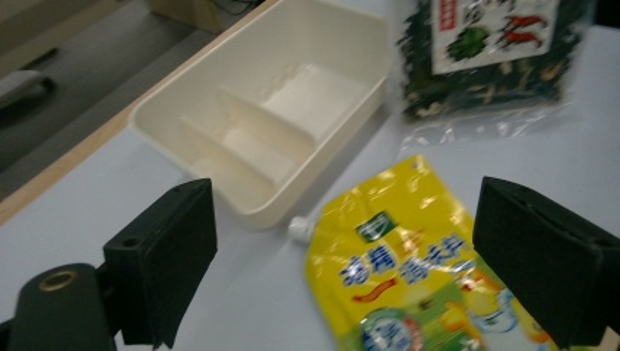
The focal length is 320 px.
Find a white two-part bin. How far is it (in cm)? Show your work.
Location: (252, 119)
Edge pixels: (222, 42), (342, 147)
Size in the image = sqrt((342 - 222)**2 + (147 - 42)**2) = 159 px
True size ~ 15.8 cm
Depth = focal length * true size / size in the image = 320 * 15.8 / 159 = 31.8 cm
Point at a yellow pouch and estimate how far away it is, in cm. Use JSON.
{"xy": [410, 291], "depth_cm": 23.5}
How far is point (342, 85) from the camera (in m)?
0.384
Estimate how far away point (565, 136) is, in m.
0.309
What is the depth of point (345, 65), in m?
0.373
